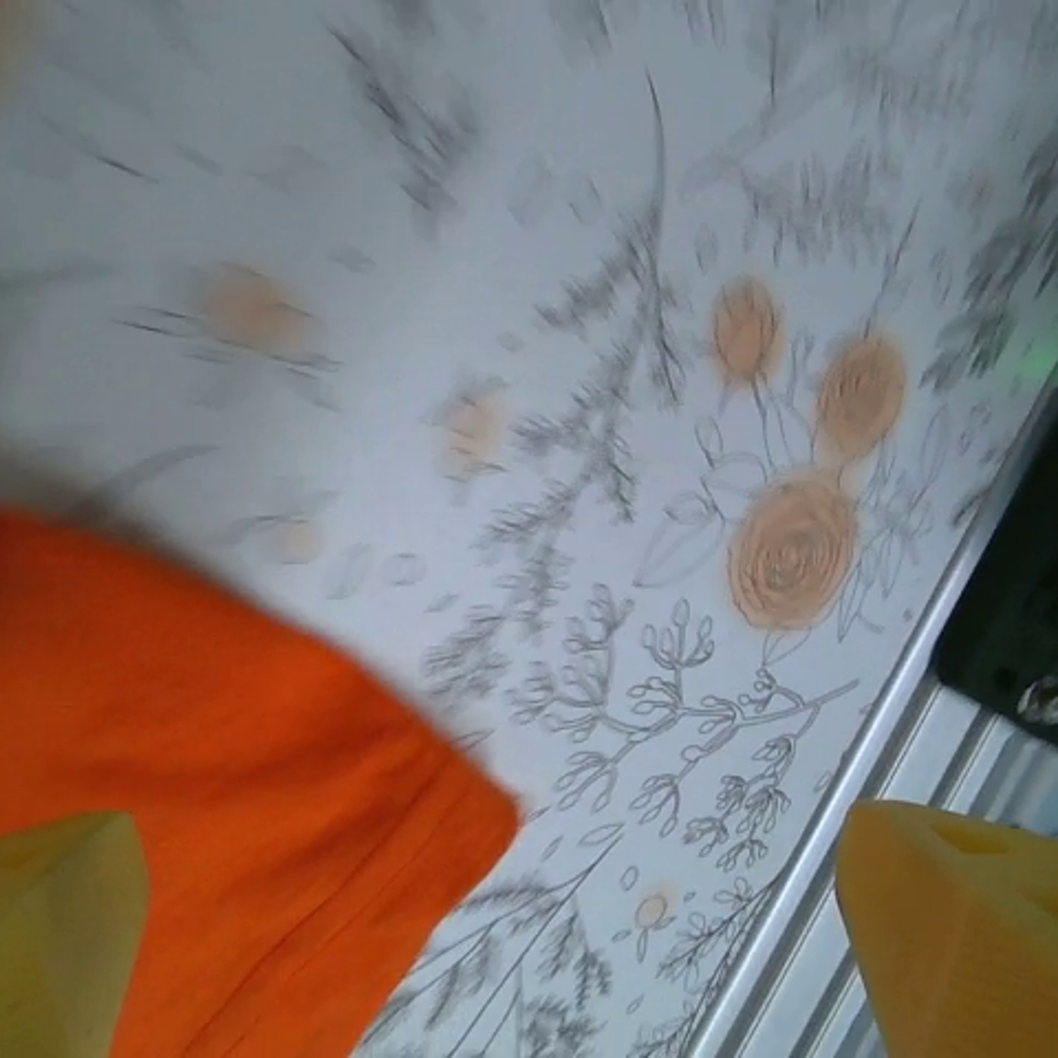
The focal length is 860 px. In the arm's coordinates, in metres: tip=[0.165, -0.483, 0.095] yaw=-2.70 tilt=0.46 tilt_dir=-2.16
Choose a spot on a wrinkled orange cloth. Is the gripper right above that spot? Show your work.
Wrinkled orange cloth: at (14, 673)
Going straight down, the gripper lands at: (326, 631)
Error right in the picture ≈ -0.052 m
Error up in the picture ≈ 0.004 m
Picture right, in the arm's axes = (cos(yaw), sin(yaw)) = (cos(-2.70), sin(-2.70)) = (-0.904, -0.427)
Picture up, in the arm's axes = (-sin(yaw), cos(yaw)) = (0.427, -0.904)
Move = error right × picture right + error up × picture up = -0.052 × (-0.904, -0.427) + 0.004 × (0.427, -0.904) = (0.049, 0.019) m
New position = tip + move = (0.165, -0.483) + (0.049, 0.019) = (0.214, -0.464) m
Length of the move = √(0.049² + 0.019²) = 0.053 m
Lined up (within 0.02 m)? 0.053 ≥ 0.02, so no
